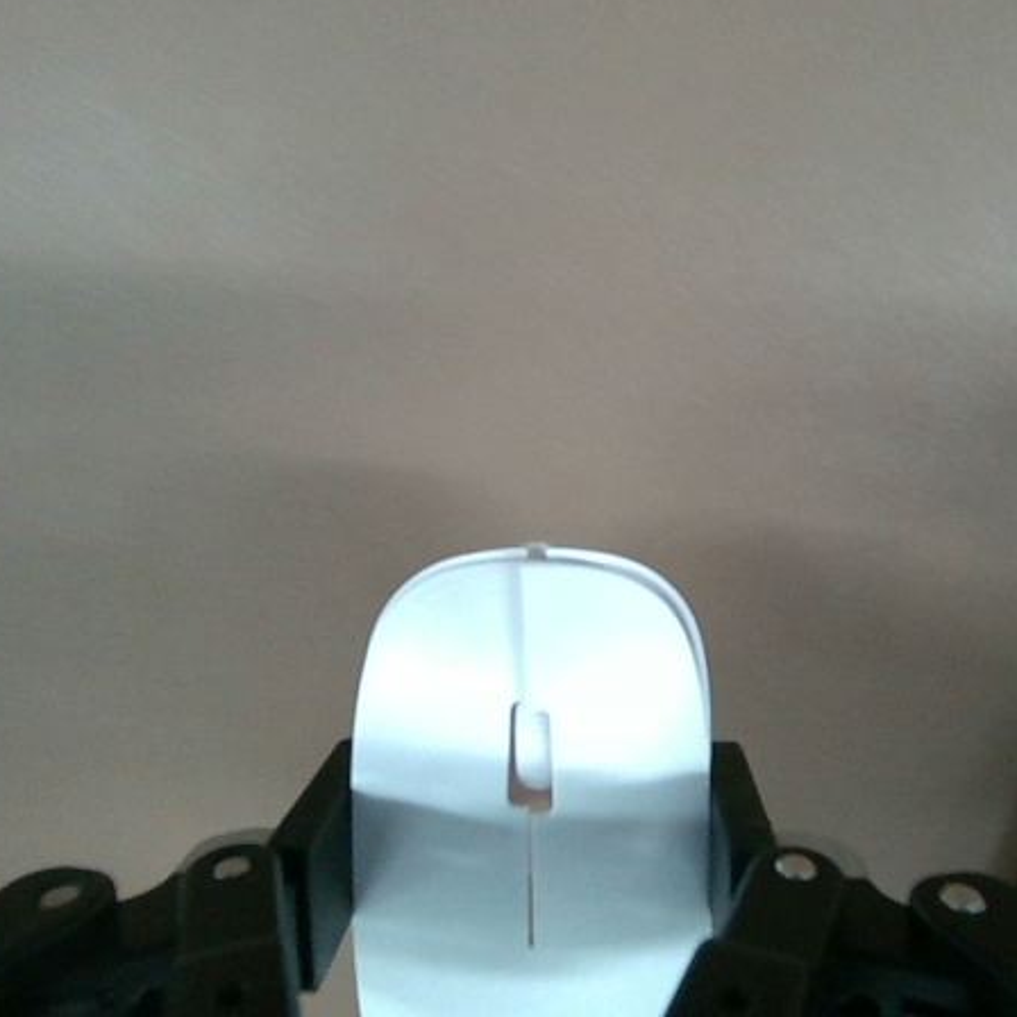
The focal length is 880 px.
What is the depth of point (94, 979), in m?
0.102
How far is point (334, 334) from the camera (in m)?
0.232
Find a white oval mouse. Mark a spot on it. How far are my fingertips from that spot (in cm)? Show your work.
Where the fingertips would meet: pixel (537, 814), depth ≈ 16.4 cm
White oval mouse: pixel (532, 720), depth ≈ 13.1 cm
Ahead = object depth − fingertip depth = 13.1 − 16.4 = -3.3 cm
Right of the fingertips ≈ 0.1 cm
Down from the fingertips ≈ -2.7 cm
Distance = √(ahead² + right² + down²) = √((-3.3)² + 0.1² + (-2.7)²) = 4.3 cm
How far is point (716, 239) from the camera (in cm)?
22.8
